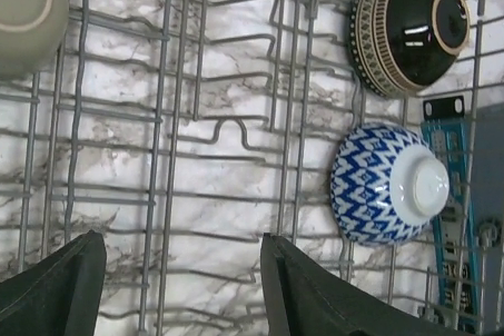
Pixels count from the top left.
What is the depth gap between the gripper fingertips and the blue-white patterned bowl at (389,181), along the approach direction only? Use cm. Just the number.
15.0
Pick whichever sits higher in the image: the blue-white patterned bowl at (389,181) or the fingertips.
the blue-white patterned bowl at (389,181)
